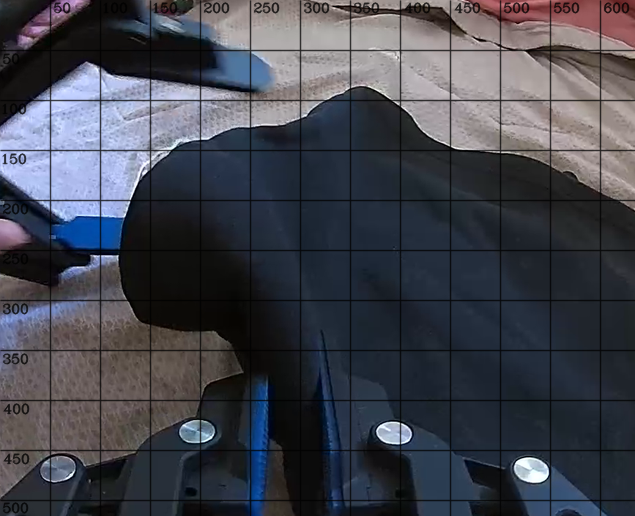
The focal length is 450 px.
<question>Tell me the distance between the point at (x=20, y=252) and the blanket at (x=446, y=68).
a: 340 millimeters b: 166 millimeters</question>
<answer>a</answer>
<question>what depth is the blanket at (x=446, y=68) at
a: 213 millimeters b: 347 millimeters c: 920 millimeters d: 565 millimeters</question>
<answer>b</answer>
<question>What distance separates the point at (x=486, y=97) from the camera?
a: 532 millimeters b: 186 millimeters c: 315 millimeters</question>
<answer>c</answer>
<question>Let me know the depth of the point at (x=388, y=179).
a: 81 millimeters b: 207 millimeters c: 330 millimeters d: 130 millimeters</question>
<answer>b</answer>
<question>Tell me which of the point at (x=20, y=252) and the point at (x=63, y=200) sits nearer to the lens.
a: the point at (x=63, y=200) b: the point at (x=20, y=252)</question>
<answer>b</answer>
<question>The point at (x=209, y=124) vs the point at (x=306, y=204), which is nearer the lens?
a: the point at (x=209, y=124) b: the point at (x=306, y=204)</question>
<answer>b</answer>
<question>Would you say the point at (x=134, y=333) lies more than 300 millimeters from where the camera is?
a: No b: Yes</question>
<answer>a</answer>
